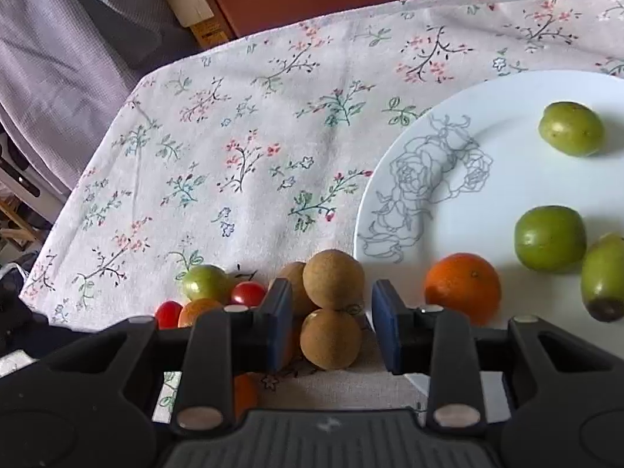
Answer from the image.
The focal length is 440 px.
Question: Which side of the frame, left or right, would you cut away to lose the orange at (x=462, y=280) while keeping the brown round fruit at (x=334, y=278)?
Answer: right

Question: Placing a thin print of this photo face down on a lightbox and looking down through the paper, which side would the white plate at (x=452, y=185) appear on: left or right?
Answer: left

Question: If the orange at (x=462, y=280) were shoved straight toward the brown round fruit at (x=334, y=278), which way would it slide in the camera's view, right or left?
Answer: left

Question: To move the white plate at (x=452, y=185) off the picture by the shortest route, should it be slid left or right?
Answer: right

